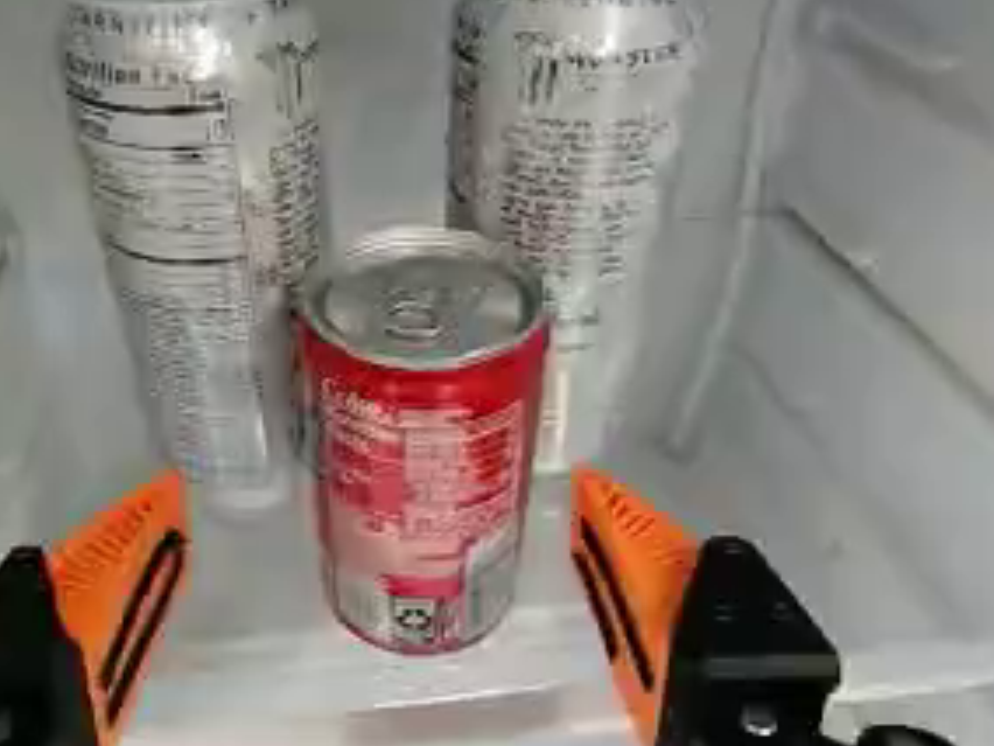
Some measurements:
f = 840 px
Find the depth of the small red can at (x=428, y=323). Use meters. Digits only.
0.179

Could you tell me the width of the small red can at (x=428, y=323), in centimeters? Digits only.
4.9

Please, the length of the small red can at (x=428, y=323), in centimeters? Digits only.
10.6

